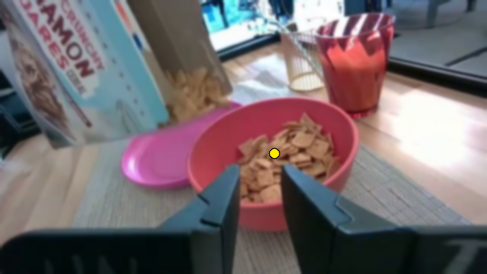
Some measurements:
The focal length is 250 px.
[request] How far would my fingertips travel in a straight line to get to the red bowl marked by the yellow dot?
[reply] 6.2 inches.
